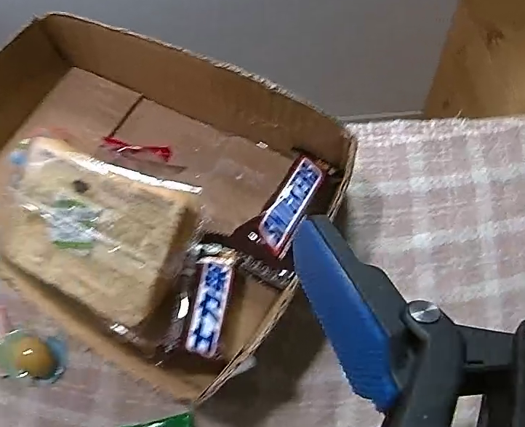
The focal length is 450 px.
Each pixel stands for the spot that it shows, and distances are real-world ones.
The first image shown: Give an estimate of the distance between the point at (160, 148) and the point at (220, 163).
41 millimeters.

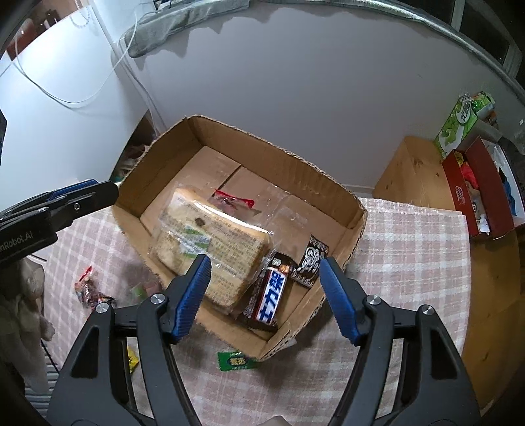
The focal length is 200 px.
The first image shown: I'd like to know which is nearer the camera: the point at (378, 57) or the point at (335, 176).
The point at (335, 176).

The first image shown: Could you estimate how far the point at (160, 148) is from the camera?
279 millimeters.

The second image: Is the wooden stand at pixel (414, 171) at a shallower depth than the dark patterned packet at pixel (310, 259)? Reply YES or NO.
NO.

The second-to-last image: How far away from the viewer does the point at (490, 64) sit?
649 millimeters.

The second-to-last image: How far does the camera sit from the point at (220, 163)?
297 millimeters.

